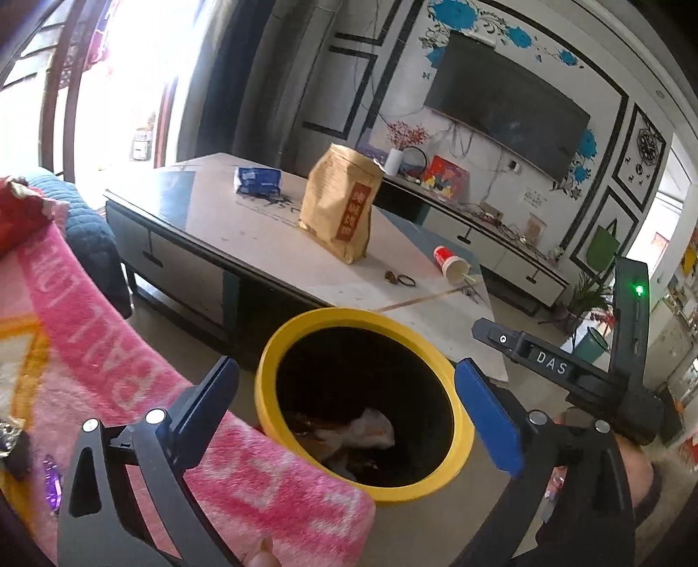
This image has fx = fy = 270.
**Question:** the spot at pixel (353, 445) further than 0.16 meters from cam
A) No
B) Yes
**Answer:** B

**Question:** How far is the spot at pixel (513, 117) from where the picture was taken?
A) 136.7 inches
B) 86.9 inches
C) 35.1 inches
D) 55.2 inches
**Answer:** D

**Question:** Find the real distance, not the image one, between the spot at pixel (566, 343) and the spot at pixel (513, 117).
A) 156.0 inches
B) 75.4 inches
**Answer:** B

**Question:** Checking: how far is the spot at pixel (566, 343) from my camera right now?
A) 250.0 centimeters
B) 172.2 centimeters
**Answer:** B

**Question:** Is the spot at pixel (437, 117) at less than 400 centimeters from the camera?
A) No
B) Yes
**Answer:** B

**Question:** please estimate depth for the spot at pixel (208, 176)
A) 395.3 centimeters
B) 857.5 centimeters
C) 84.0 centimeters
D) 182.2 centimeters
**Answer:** C

